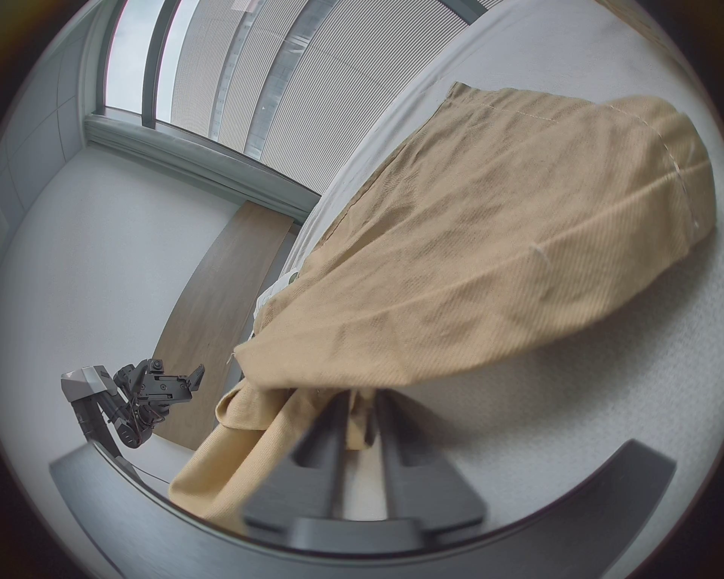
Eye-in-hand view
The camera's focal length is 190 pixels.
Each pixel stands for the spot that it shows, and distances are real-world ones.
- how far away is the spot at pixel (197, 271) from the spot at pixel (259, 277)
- 35.3 cm.
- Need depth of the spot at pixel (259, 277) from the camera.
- 103.8 cm.
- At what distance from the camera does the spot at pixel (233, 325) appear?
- 87.0 cm.
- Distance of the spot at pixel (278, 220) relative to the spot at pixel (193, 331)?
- 87.8 cm.
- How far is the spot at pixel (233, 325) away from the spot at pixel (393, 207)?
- 102.7 cm.
